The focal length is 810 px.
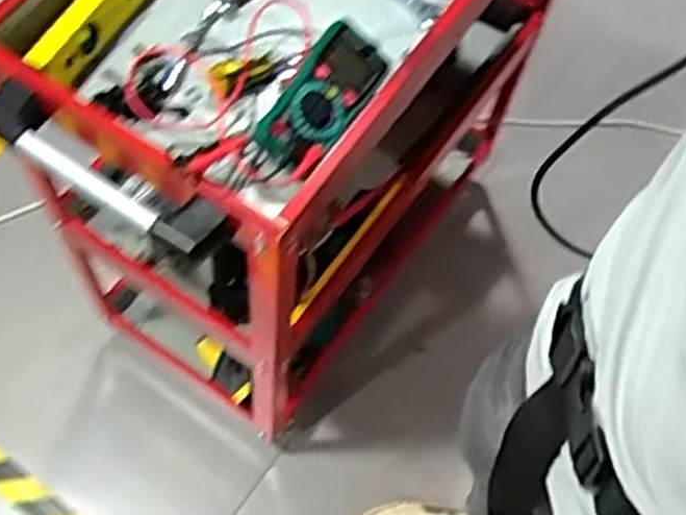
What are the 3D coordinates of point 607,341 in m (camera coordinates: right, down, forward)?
(0.126, 0.041, 0.401)

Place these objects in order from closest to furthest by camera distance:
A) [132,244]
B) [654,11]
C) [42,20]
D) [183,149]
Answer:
[183,149], [42,20], [132,244], [654,11]

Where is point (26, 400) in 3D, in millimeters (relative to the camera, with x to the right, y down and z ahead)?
(-537, 242, 1326)

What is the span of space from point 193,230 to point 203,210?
0.072 ft

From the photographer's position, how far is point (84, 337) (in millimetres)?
1402

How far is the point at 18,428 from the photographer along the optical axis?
128.7 cm

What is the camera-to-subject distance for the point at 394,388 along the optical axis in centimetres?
133.5

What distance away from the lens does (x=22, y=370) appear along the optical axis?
1.35m

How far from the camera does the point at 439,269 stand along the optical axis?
4.707ft

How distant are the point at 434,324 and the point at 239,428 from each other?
0.38 meters

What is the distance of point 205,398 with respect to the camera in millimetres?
1358

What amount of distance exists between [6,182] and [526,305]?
95.1 cm

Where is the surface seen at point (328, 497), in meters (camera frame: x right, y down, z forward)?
(-0.023, 0.378, 1.258)

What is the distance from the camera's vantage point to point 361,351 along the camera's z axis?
1.36 metres

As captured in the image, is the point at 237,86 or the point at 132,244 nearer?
the point at 237,86

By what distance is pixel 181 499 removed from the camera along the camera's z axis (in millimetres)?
1369

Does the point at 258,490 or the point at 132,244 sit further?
the point at 258,490

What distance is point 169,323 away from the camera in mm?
1319

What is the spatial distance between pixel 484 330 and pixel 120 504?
0.68 meters

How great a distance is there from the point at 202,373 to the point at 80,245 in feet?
1.28

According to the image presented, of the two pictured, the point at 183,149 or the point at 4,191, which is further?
the point at 4,191

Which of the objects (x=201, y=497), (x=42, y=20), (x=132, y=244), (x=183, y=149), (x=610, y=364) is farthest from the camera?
(x=201, y=497)

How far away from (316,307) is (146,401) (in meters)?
0.51
